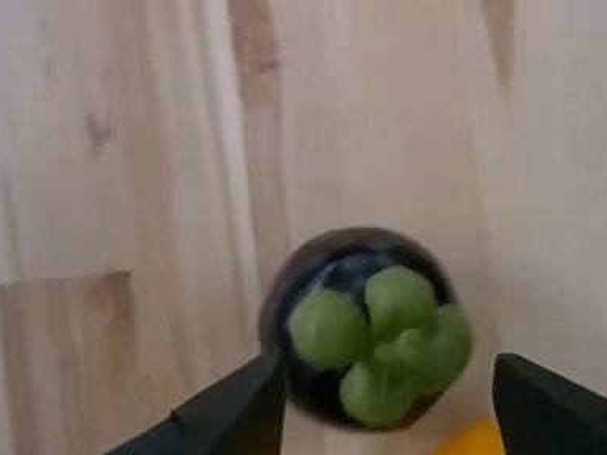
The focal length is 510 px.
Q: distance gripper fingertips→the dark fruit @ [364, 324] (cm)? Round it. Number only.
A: 2
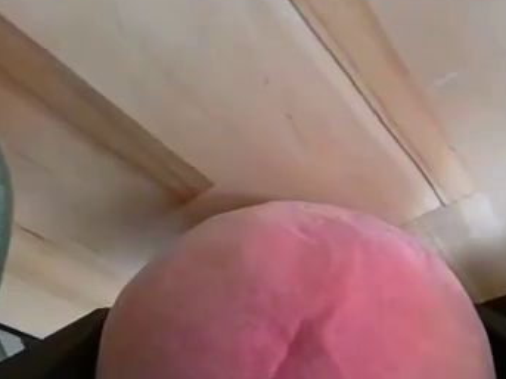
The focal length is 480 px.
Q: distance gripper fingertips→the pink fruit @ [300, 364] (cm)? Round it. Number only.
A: 4
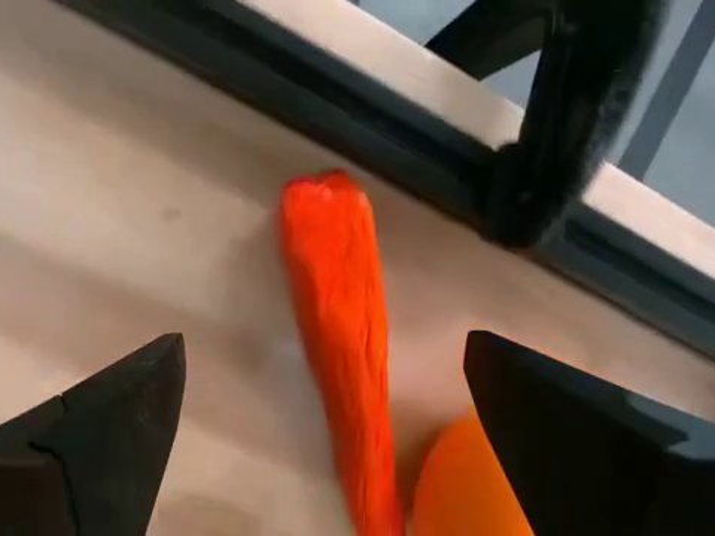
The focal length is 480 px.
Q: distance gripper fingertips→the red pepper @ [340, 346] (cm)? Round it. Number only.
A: 3
